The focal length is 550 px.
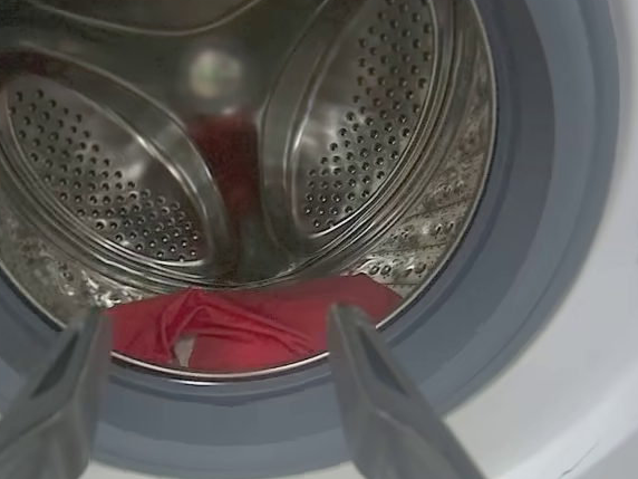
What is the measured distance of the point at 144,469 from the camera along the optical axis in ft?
0.995

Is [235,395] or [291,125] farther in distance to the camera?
[291,125]

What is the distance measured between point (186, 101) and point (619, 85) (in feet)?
1.437

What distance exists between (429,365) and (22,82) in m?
0.519

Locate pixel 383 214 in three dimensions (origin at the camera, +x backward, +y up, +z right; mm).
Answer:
(-677, 29, 72)

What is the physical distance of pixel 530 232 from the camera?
283mm

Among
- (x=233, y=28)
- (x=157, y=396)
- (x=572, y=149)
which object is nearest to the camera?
(x=572, y=149)

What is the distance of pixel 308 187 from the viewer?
669mm

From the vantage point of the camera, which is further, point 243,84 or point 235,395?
point 243,84

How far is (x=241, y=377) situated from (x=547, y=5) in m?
0.283

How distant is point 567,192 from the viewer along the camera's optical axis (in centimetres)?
26.8

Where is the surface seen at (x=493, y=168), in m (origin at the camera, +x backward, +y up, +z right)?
(-0.315, 0.037, 0.090)

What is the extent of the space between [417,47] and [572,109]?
415 millimetres

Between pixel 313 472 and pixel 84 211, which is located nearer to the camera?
pixel 313 472

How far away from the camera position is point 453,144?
2.091 feet

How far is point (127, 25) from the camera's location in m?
0.544

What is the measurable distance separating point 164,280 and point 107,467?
1.299 ft

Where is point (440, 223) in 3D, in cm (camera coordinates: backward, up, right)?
(-60.5, 1.6, 12.2)

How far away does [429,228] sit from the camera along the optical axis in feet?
2.016

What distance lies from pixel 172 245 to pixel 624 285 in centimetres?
50.3

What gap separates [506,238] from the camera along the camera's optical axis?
301 millimetres

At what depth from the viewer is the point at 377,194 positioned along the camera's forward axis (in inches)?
26.88

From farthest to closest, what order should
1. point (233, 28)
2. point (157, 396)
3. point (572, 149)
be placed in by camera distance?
point (233, 28) → point (157, 396) → point (572, 149)
